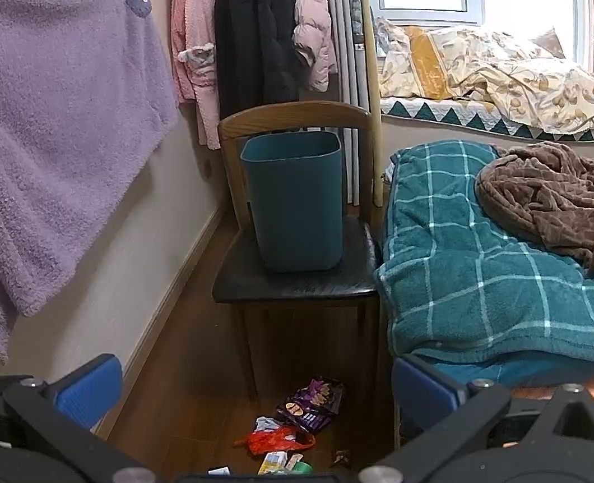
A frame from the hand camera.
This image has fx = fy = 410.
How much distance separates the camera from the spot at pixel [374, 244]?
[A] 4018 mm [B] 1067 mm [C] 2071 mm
B
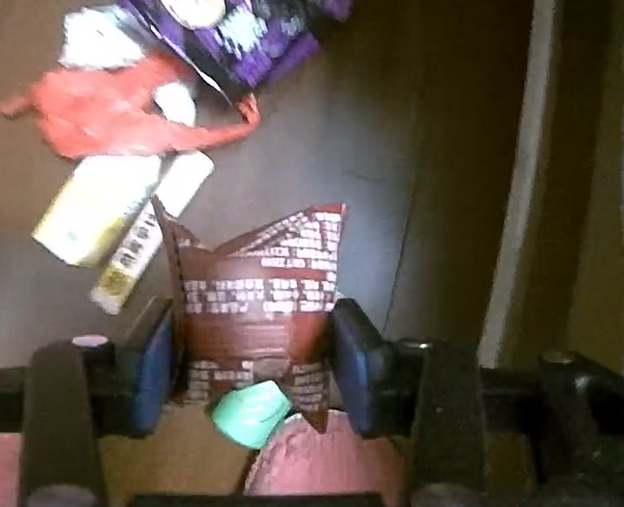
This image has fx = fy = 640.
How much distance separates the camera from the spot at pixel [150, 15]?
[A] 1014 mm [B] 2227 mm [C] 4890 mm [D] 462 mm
D
